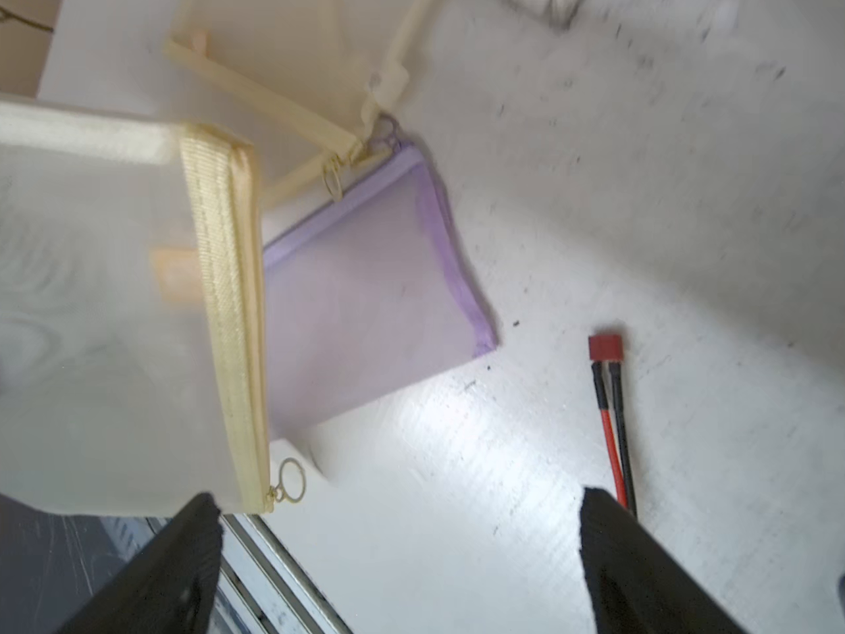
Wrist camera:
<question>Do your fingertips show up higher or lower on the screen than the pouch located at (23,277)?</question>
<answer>Lower</answer>
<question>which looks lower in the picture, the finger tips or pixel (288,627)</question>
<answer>Pixel (288,627)</answer>
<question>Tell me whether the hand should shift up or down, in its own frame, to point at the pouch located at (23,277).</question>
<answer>Up</answer>
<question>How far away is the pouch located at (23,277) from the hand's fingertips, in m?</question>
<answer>Around 0.12 m</answer>
